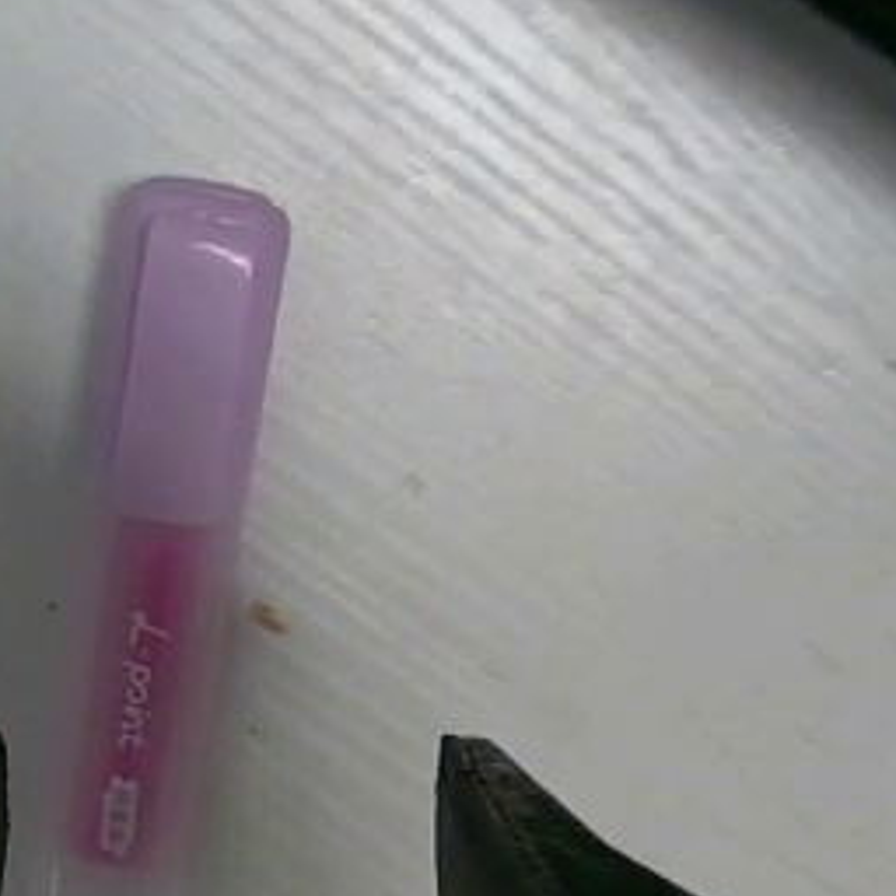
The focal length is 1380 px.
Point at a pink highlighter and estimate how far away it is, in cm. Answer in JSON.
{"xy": [201, 250], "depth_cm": 17.9}
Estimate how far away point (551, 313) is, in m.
0.20
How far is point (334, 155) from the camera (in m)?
0.19
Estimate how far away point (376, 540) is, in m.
0.21
